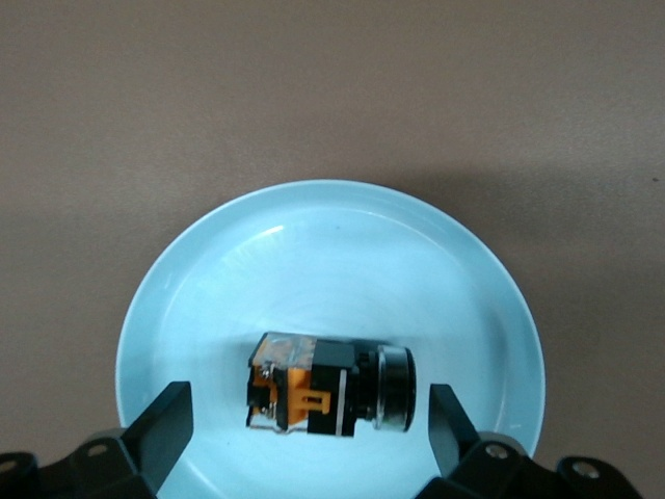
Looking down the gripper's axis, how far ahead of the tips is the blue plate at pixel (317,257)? Looks like 1.7 cm.
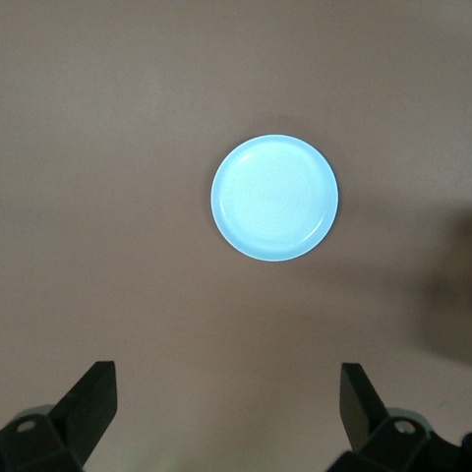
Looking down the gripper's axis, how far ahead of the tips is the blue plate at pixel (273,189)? Looks like 41.3 cm.
